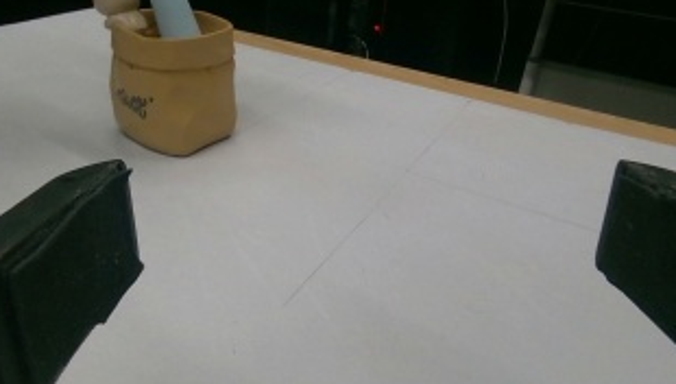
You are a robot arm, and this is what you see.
depth from camera for the spot at pixel column 94, row 228
Answer in inches. Leave out the unit. -> 2.9
how far between the spot at pixel column 147, row 171 and the spot at pixel column 94, row 228
Answer in inches. Leave out the unit. -> 8.9
am i right that the spot at pixel column 376, row 53 is further from camera than the spot at pixel column 147, row 171
Answer yes or no. -> Yes.
Could you work out the distance between the spot at pixel column 232, row 86 and the spot at pixel column 243, row 94, in inches? Leave out the unit. -> 3.6
Please tell me the depth of the spot at pixel column 232, row 86 as seen from the camera. Answer in inches. Leave out the unit. -> 12.1
